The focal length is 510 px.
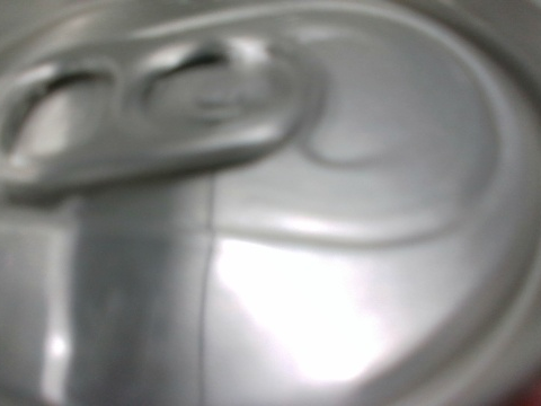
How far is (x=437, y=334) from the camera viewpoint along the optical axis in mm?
190

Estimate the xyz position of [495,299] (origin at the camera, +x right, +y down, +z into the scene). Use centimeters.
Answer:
(8.6, 3.7, 19.9)

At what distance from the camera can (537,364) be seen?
93 millimetres

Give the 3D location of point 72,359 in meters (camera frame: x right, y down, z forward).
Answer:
(-0.044, 0.035, 0.113)

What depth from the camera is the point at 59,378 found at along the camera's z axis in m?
0.11

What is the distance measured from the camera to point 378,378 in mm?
180

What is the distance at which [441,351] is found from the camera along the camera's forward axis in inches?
7.40

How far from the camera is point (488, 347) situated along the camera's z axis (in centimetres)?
10.9

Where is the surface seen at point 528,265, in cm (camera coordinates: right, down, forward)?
(10.4, 2.5, 21.1)

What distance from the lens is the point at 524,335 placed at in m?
0.10

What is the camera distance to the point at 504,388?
10.4cm

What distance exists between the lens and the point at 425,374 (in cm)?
18.4
